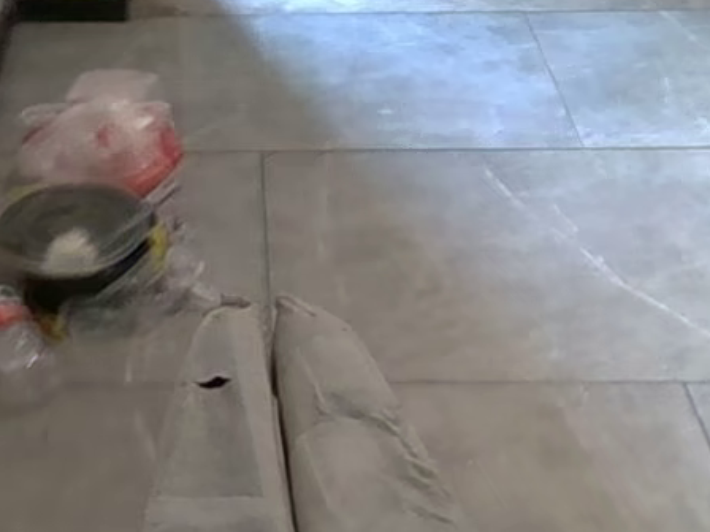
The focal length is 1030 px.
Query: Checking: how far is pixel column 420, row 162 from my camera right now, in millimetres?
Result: Its depth is about 1346 millimetres.
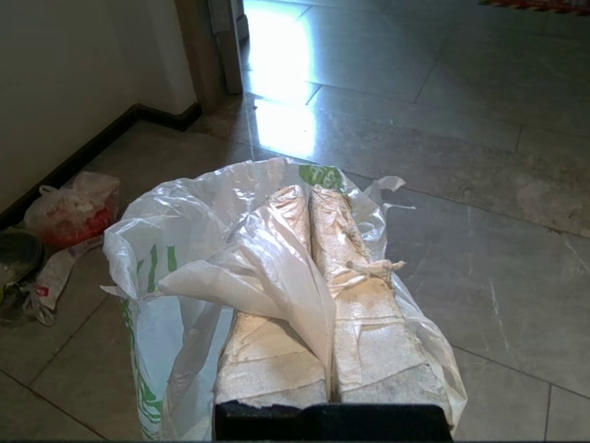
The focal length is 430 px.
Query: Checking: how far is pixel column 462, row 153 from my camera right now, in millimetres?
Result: Its depth is about 1159 millimetres.
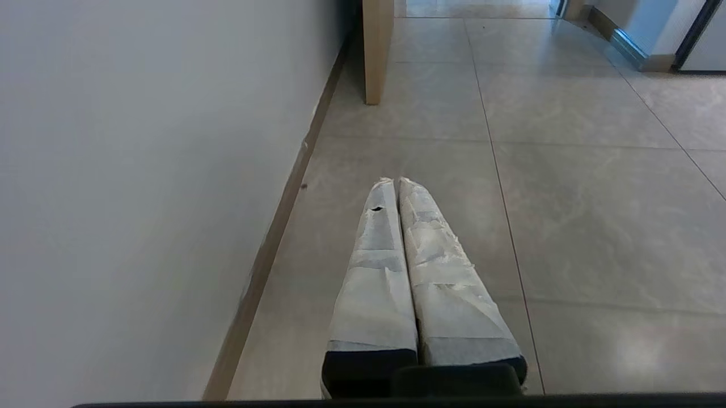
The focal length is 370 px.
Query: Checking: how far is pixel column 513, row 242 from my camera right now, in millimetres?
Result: Its depth is about 940 millimetres.
